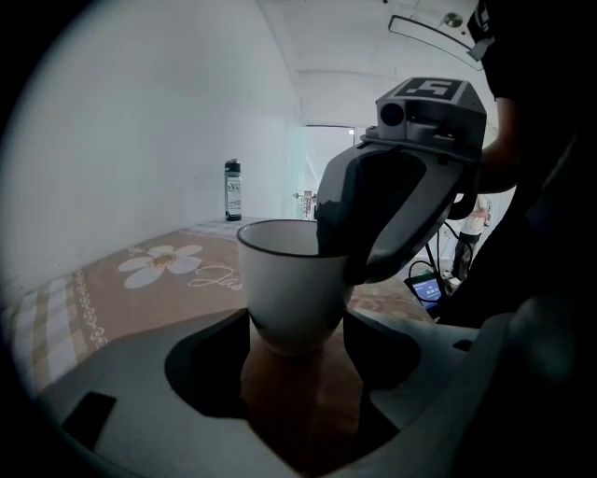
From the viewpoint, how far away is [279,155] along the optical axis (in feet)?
4.259

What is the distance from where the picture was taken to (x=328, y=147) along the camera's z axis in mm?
2463

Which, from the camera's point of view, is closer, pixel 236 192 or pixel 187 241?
pixel 187 241

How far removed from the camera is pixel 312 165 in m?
2.667

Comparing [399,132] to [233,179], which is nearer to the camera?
[399,132]

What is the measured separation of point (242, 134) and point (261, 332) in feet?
3.068

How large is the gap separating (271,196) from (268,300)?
4.252 ft

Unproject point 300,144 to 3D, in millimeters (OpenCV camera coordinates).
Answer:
(30, -1551, 2047)

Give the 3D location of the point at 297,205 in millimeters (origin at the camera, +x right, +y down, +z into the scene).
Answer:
(-30, -520, 2174)

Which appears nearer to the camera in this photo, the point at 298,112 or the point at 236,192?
the point at 236,192

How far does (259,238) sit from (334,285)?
4.8cm

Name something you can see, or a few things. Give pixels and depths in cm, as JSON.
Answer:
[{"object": "white ceramic cup", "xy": [290, 281], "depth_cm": 5.7}]

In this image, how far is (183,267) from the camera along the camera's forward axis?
0.195 metres

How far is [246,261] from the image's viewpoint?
6.4 cm

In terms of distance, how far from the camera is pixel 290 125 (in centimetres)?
149.6

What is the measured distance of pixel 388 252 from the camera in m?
0.062

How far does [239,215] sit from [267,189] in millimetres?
629

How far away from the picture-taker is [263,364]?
84 millimetres
